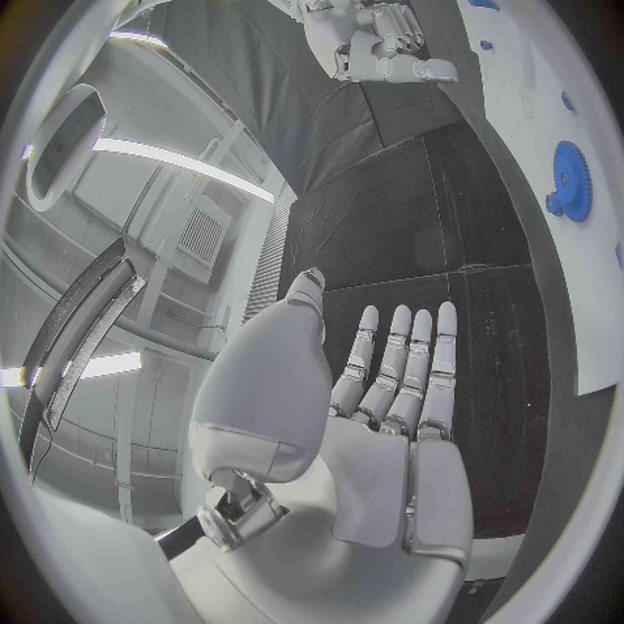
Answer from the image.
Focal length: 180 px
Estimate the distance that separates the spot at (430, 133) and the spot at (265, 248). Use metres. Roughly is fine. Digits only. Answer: 1.6
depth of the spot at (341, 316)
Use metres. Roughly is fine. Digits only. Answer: 0.9
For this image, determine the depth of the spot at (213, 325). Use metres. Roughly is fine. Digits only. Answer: 2.0
